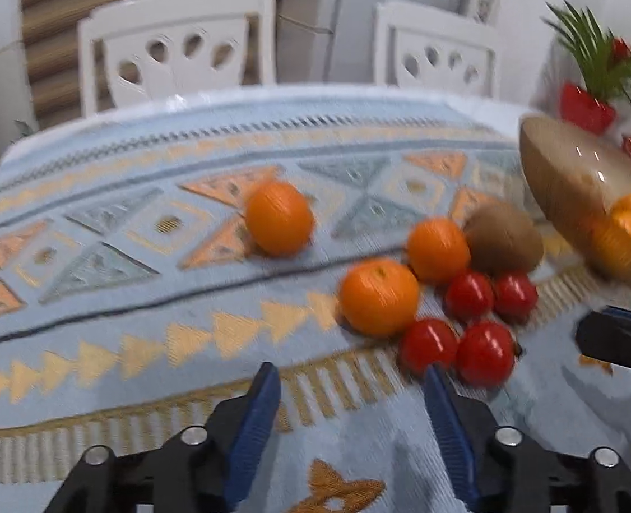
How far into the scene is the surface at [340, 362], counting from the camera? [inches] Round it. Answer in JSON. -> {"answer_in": 6}
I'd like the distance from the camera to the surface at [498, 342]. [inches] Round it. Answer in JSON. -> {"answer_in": 6}
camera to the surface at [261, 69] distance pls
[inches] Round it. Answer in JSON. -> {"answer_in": 23}
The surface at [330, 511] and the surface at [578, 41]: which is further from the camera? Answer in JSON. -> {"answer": "surface at [578, 41]"}
